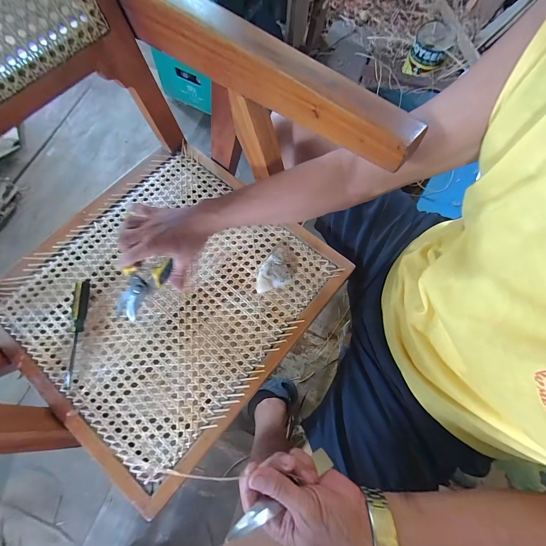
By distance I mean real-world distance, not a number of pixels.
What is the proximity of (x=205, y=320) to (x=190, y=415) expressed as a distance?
0.149 meters

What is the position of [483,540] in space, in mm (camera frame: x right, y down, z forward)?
(205, 261, 257)

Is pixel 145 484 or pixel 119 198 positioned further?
pixel 119 198

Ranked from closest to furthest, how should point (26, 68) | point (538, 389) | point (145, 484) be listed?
point (538, 389) < point (26, 68) < point (145, 484)

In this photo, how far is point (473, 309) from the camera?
248 millimetres

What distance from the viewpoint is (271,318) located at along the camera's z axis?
45.9 cm

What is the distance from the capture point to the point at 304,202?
1.284ft

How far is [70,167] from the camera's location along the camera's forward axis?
1102 millimetres

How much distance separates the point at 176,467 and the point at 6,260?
0.998 metres

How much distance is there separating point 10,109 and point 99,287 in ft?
0.900

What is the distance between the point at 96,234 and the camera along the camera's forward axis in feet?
1.661

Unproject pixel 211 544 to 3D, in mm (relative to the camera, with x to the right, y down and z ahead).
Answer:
(-171, 754, 732)

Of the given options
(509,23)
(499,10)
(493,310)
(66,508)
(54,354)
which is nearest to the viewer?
(493,310)

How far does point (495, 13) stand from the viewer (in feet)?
4.305

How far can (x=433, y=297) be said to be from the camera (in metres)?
0.277

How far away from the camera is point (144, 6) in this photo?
13.49 inches

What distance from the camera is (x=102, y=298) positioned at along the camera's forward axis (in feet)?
1.540

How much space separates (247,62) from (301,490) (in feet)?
1.500

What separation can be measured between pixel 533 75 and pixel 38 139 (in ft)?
5.253

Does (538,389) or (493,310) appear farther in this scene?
(493,310)

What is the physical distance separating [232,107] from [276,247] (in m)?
0.231

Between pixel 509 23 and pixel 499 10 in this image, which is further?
pixel 499 10

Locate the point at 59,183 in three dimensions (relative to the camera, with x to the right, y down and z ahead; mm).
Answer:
(-859, -359, 1064)
